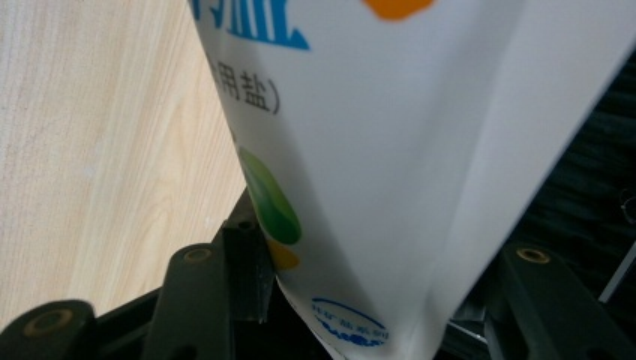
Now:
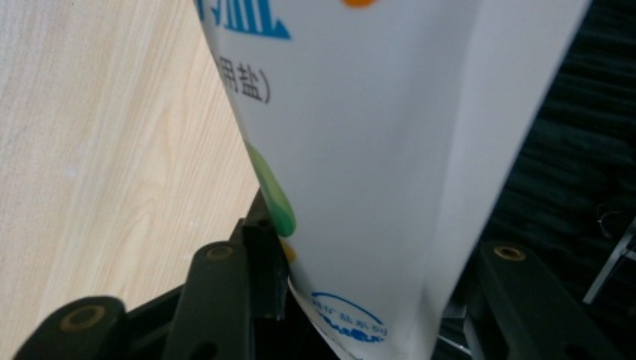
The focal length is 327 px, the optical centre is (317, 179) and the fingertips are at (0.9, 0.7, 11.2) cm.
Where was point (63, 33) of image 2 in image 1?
[75, 31]
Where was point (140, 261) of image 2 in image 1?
[159, 259]
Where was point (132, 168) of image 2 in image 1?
[148, 166]
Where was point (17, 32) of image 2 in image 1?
[29, 31]
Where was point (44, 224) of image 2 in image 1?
[64, 224]
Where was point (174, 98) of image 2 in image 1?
[187, 93]
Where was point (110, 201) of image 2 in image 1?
[128, 200]
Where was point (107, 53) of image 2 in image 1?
[119, 50]
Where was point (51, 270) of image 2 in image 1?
[74, 270]
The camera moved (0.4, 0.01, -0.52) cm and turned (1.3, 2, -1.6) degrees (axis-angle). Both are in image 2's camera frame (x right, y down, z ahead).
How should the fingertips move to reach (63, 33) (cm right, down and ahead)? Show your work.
In image 1: (75, 31)
Lens distortion: small
Without the rotation = (75, 31) rotated by (-1.3, -2, 1.6) degrees = (64, 29)
Shift in y = 29 - 33 = -4 px, too small to triangulate
Depth: about 15.0 cm
Right of the camera: about -11.8 cm
Down from the camera: about -6.8 cm
From the fingertips = (right, down, depth) - fingertips = (-11.8, -6.8, 15.0) - (0.9, 0.7, 11.2) = (-12.7, -7.5, 3.8) cm
Is that point where the fingertips would close? no
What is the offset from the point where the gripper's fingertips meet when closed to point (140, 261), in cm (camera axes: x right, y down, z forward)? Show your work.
In image 1: (159, 259)
Lens distortion: small
Without the rotation = (159, 259) rotated by (-1.3, -2, 1.6) degrees = (141, 264)
Shift in y = 264 - 261 = 3 px, too small to triangulate
Depth: about 27.4 cm
Right of the camera: about -15.0 cm
Down from the camera: about 6.9 cm
From the fingertips = (right, down, depth) - fingertips = (-15.0, 6.9, 27.4) - (0.9, 0.7, 11.2) = (-15.9, 6.2, 16.2) cm
Is that point where the fingertips would close? no
